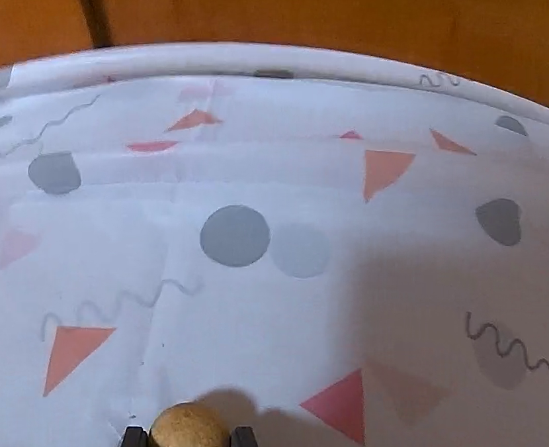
**Question:** Distance of point (161,334) from camera < 300 millimeters? Write 1 for yes and 0 for no.
**Answer:** 1

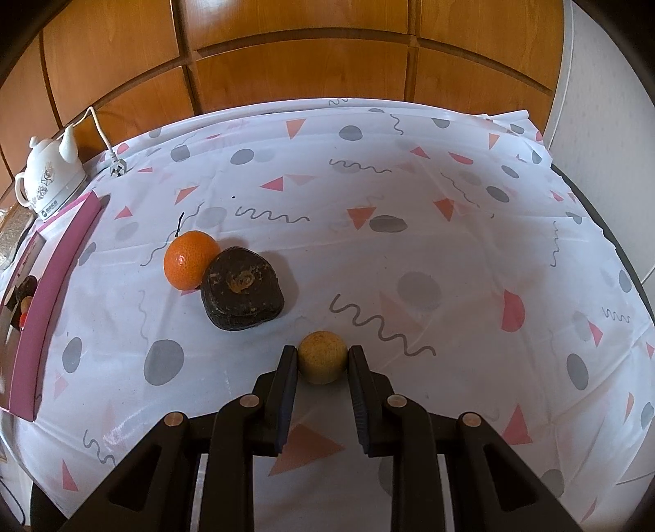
**Question:** Distance of point (461,305) from camera < 90 millimeters? Write 1 for yes and 0 for no.
**Answer:** 0

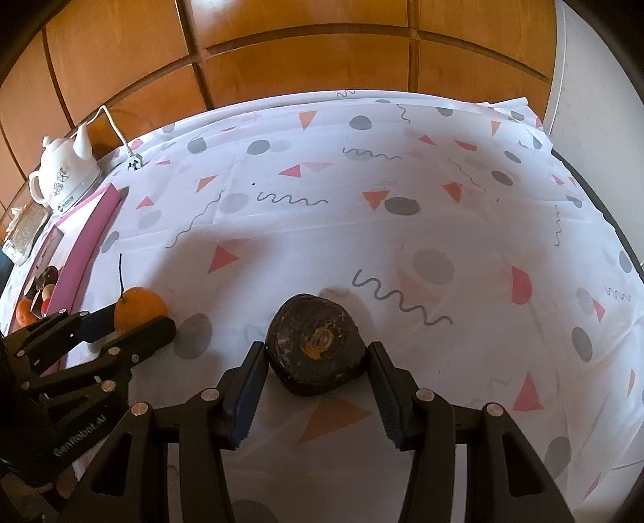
**Question:** Distance of point (249,164) from camera < 140 millimeters? Write 1 for yes and 0 for no.
**Answer:** 0

